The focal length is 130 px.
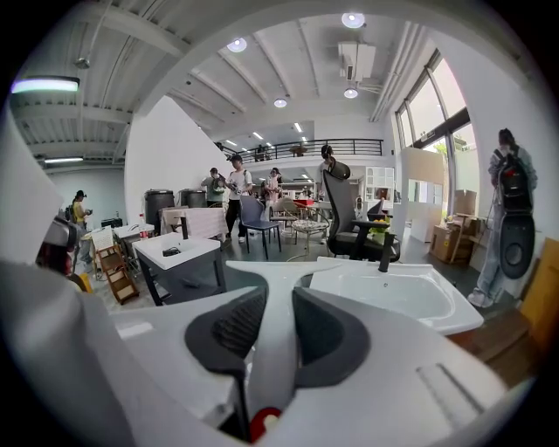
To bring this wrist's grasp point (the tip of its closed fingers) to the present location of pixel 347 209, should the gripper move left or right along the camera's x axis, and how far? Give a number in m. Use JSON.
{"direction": "right", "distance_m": 0.603}

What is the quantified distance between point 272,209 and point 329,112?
596.3 cm

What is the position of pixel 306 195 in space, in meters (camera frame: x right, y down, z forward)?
(0.916, -0.992, 4.549)

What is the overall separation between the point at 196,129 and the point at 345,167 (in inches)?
163.73

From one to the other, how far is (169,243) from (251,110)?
7471 mm

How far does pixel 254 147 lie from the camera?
6.601 metres

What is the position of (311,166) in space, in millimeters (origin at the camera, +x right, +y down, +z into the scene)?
(1431, -2615, 5694)

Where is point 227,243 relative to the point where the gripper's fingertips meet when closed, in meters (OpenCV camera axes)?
(-0.948, 0.310, 2.178)

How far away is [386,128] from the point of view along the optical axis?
158.03 inches

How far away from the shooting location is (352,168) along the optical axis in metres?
5.287

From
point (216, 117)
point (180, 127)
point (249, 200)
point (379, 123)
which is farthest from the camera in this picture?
point (216, 117)

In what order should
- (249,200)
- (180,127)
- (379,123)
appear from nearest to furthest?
1. (249,200)
2. (180,127)
3. (379,123)

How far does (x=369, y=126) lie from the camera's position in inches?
179.96

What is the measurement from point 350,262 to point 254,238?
7.050ft

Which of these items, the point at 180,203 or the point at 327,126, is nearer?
the point at 180,203

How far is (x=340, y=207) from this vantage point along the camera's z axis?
3.297 ft

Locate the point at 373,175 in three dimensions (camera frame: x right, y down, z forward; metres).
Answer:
(3.099, -1.576, 3.720)

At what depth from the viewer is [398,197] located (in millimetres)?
3638

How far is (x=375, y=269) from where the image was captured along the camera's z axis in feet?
1.678

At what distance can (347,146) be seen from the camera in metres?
5.169

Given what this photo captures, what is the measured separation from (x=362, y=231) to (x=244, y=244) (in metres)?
1.920

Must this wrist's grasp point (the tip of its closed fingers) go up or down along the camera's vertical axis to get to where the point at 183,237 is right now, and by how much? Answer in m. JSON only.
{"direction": "down", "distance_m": 0.059}

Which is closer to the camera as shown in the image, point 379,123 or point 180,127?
point 180,127

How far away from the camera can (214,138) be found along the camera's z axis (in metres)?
6.452

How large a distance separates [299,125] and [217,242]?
7.099 metres

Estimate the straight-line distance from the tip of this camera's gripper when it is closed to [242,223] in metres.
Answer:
1.752

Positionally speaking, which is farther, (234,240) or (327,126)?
(327,126)
